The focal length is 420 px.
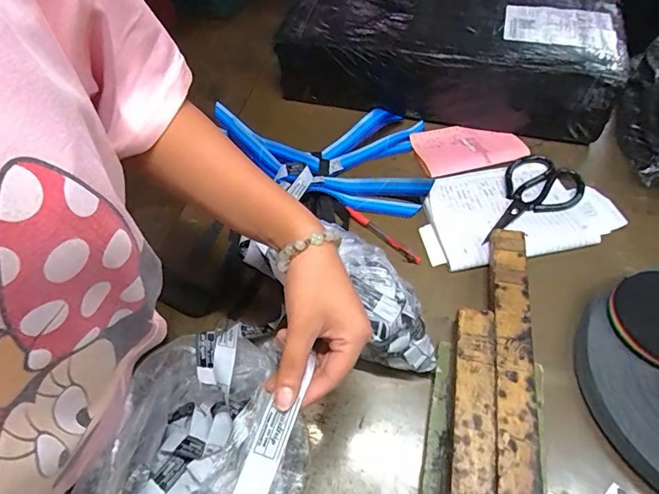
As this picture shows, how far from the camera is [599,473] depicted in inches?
15.81

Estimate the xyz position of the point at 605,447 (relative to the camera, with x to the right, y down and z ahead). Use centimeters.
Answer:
(27.4, 19.8, 41.5)

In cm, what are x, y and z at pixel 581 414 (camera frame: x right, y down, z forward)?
(26.1, 17.3, 43.4)

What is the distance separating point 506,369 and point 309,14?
0.62m

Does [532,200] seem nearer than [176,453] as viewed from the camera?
No

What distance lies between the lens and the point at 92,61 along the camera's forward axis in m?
0.25

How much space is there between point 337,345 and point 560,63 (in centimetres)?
52.1

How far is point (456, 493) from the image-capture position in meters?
0.37

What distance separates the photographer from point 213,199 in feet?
1.11

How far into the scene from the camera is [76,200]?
19.7 centimetres

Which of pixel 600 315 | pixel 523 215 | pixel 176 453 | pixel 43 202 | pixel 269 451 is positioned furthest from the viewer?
pixel 523 215

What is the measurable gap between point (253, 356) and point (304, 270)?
140mm

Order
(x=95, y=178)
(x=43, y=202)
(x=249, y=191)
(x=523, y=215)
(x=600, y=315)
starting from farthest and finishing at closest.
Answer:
(x=523, y=215), (x=600, y=315), (x=249, y=191), (x=95, y=178), (x=43, y=202)

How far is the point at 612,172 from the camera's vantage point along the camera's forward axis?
622mm

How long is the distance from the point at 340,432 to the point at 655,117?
55.8 cm

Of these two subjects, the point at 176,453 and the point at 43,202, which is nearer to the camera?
the point at 43,202

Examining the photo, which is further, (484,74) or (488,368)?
(484,74)

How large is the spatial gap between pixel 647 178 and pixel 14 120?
2.321 ft

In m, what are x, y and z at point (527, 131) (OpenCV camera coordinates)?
(0.315, -0.186, 0.652)

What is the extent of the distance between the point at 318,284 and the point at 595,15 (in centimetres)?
65.2

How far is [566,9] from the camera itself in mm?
631

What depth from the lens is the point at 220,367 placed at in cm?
39.3

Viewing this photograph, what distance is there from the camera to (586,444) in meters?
0.42
